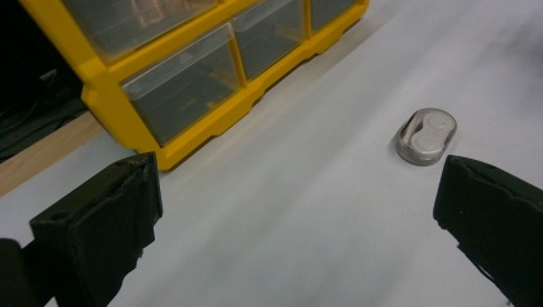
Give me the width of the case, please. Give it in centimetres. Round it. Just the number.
4
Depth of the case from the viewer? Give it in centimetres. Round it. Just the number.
25
